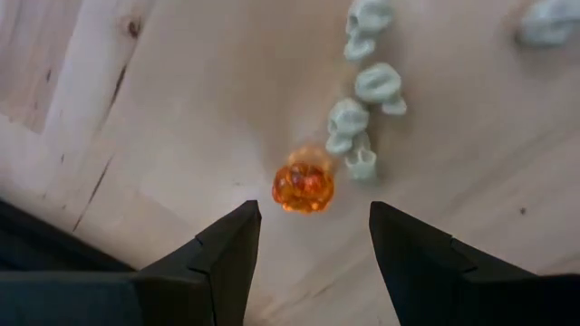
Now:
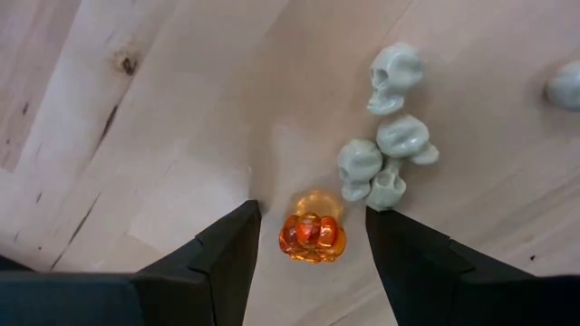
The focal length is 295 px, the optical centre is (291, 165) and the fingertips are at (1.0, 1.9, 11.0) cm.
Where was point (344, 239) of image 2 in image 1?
[331, 188]
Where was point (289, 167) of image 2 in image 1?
[283, 121]
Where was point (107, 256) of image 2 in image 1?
[122, 216]
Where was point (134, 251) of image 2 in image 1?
[146, 209]
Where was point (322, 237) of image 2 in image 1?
[311, 187]
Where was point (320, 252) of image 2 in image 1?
[310, 201]
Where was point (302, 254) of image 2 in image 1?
[294, 204]
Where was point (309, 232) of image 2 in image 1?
[299, 182]
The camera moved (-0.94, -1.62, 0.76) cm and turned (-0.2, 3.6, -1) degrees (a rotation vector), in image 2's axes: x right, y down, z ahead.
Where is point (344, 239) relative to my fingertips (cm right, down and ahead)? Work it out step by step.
Match in image 1: (331, 188)
Lens distortion: small
Corrected for the turn = (331, 188) rotated by (0.2, -3.6, 1) degrees = (312, 187)
Parallax in y = 187 − 239 = -52 px
Pixels from centre = 187 − 165 = 22 px
Depth = (focal length × move down − pixels from centre × move ahead) ÷ parallax = (295 × (-1.62) − 22 × 0.76) ÷ (-52) = (-477.9 − 16.72) ÷ (-52) = -494.62 ÷ (-52) = 9.5 cm
Right of the camera = (x − centre x) × depth ÷ focal length = (344 − 291) × 9.5 ÷ 295 = 1.7 cm
Down from the camera = (y − centre y) × depth ÷ focal length = (239 − 165) × 9.5 ÷ 295 = 2.4 cm
Offset = (right, down, depth) − fingertips = (1.7, 2.4, 9.5) − (1.0, 1.9, 11.0) = (0.7, 0.5, -1.5) cm
Between the fingers? yes
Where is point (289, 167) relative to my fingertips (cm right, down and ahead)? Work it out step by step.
Match in image 1: (283, 121)
Lens distortion: small
Corrected for the turn = (283, 121) rotated by (0.2, -3.6, 1) degrees = (265, 119)
Parallax in y = 119 − 167 = -48 px
Pixels from centre = 119 − 165 = -46 px
Depth = (focal length × move down − pixels from centre × move ahead) ÷ parallax = (295 × (-1.62) − (-46) × 0.76) ÷ (-48) = (-477.9 − (-34.96)) ÷ (-48) = -442.94 ÷ (-48) = 9.2 cm
Right of the camera = (x − centre x) × depth ÷ focal length = (289 − 291) × 9.2 ÷ 295 = -0.1 cm
Down from the camera = (y − centre y) × depth ÷ focal length = (167 − 165) × 9.2 ÷ 295 = 0.1 cm
Offset = (right, down, depth) − fingertips = (-0.1, 0.1, 9.2) − (1.0, 1.9, 11.0) = (-1.1, -1.8, -1.8) cm
Between the fingers? no
